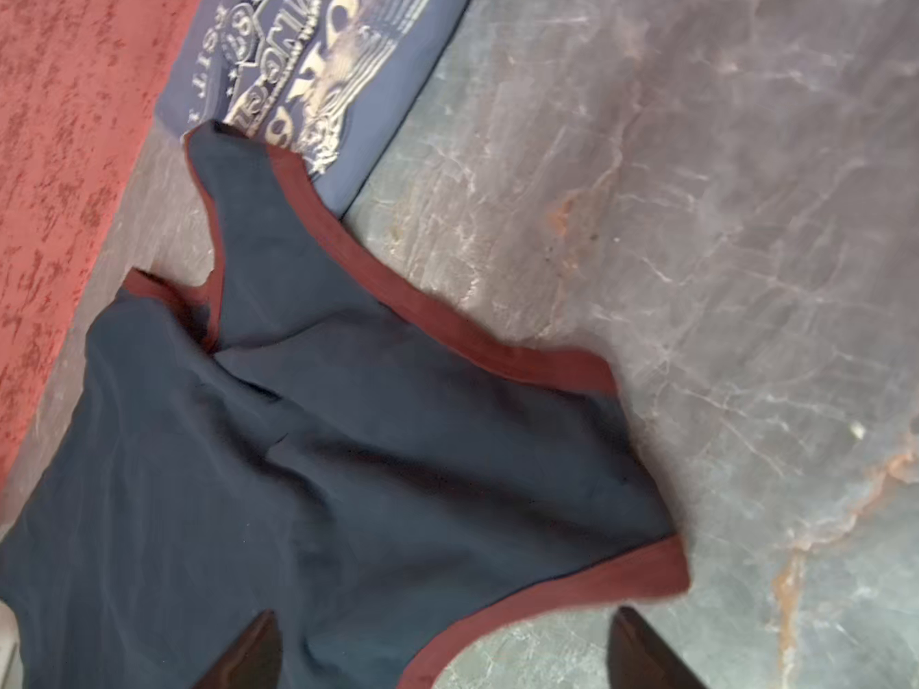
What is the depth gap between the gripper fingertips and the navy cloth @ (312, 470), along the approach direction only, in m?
Estimated 0.156 meters.
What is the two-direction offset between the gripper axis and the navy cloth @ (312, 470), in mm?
Go 71 millimeters to the left and 82 millimeters down.
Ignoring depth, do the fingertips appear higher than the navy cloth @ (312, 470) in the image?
No.
